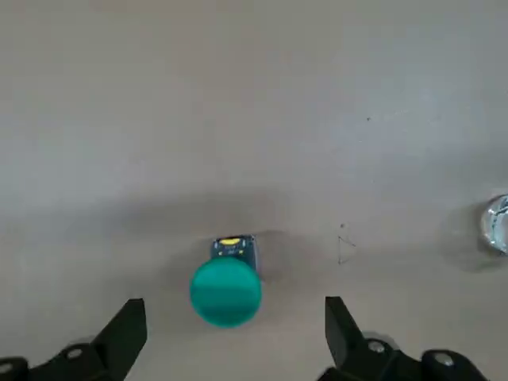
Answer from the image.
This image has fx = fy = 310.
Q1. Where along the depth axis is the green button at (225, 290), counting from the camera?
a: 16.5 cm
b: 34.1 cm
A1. a

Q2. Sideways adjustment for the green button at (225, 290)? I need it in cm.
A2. left 0.7 cm

